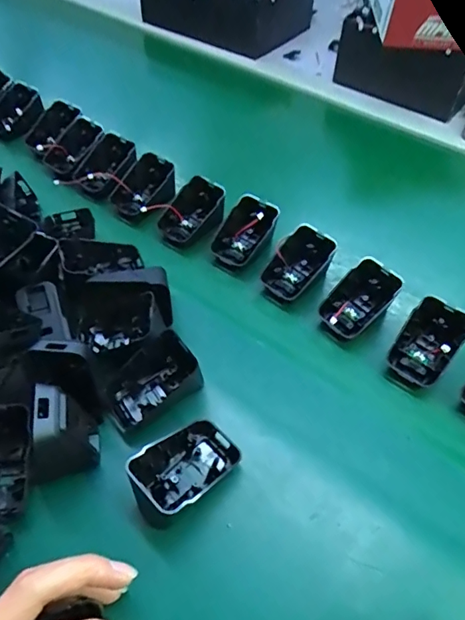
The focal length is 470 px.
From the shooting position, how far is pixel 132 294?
0.367 meters

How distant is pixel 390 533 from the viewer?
0.961 ft

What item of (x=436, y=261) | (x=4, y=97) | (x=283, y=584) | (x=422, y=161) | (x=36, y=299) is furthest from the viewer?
(x=436, y=261)

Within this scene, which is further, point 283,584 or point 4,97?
point 4,97

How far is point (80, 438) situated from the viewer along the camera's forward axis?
317 millimetres

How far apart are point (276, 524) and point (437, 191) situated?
602mm

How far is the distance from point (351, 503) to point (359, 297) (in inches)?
6.80

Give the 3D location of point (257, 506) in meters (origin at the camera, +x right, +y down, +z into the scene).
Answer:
(0.016, 0.127, 0.305)

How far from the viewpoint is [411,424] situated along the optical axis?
0.346m

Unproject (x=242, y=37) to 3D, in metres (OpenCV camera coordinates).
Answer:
(0.015, -0.408, 0.701)

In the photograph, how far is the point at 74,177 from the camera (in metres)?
0.505

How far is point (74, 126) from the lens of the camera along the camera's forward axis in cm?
52.7

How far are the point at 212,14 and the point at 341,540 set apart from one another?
0.712 m

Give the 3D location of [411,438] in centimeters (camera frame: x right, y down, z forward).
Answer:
(13.0, 9.3, 33.7)

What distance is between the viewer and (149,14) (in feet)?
2.475

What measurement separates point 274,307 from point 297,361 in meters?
0.065

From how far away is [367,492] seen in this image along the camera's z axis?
1.010ft

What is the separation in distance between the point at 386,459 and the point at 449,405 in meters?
0.084

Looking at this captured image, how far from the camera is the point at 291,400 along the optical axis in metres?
0.349

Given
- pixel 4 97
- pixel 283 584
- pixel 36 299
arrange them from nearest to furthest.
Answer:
pixel 283 584, pixel 36 299, pixel 4 97

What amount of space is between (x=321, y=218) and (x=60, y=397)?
22.01 inches

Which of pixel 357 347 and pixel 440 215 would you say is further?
pixel 440 215

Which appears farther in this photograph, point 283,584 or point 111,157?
point 111,157
